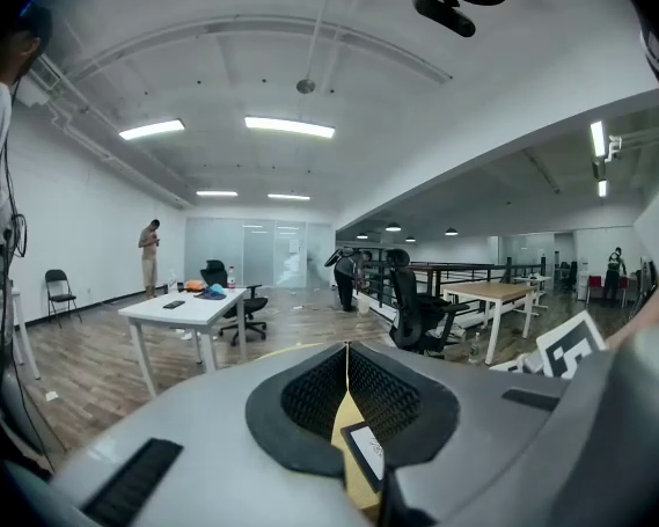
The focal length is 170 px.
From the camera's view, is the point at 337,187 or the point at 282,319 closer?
the point at 282,319

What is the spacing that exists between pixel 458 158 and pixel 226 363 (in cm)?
335.8

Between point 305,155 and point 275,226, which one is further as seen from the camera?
point 275,226

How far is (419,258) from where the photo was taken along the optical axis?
5.986 metres

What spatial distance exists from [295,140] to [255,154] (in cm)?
132.3

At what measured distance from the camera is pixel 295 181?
5.688 metres

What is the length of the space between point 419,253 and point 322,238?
3654 mm

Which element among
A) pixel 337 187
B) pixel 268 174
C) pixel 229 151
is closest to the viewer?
pixel 229 151

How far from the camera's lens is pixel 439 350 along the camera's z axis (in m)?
1.140

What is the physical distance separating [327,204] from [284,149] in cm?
257.3

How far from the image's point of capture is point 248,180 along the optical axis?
5.327 m

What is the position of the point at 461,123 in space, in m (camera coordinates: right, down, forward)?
(1.455, -1.595, 1.314)

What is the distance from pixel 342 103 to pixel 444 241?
587.4 centimetres

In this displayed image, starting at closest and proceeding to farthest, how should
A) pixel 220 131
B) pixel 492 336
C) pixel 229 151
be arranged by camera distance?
pixel 492 336
pixel 220 131
pixel 229 151

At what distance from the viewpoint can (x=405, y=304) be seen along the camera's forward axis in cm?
133.9

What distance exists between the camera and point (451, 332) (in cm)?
115.8

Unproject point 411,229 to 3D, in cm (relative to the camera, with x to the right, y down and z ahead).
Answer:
(293.6, -120.6, 578.8)

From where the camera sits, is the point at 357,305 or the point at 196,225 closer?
the point at 357,305

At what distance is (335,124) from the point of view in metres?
2.856

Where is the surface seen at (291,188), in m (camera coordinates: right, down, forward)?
(-1.360, -2.605, 5.773)

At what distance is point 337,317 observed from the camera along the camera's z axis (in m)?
3.188

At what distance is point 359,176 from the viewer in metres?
4.254

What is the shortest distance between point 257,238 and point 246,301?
12.365 ft
